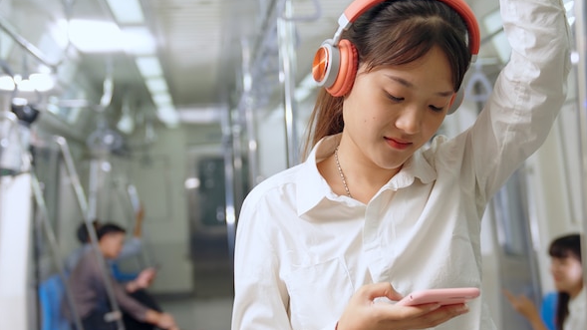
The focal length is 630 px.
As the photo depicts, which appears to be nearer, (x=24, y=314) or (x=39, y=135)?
(x=24, y=314)

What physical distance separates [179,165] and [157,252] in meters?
1.14

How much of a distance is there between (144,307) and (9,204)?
1.90 meters

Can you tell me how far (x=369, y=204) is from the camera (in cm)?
101

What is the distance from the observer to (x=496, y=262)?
10.5ft

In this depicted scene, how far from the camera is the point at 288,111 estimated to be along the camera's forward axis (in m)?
2.26

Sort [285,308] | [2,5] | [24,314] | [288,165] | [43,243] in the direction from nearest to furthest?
[285,308] → [288,165] → [24,314] → [2,5] → [43,243]

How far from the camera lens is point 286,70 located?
2287 mm

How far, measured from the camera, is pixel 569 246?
2.69 m

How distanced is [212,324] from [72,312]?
2324 millimetres

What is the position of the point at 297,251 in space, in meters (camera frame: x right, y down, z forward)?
(0.01, 0.14, 1.02)

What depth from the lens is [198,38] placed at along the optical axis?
17.7ft

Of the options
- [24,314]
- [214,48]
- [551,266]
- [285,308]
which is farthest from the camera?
[214,48]

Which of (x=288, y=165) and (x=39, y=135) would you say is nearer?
(x=288, y=165)

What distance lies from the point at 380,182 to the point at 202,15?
154 inches

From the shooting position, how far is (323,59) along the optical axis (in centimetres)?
106

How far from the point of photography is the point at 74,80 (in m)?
6.56

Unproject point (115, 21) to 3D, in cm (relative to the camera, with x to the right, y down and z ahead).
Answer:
(-139, -112, 491)

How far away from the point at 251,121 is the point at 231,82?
122 inches

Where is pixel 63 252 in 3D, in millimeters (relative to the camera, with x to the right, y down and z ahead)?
(-2151, 819, 5884)

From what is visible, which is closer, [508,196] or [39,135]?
[508,196]

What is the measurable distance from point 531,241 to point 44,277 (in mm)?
3315

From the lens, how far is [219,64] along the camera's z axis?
643cm
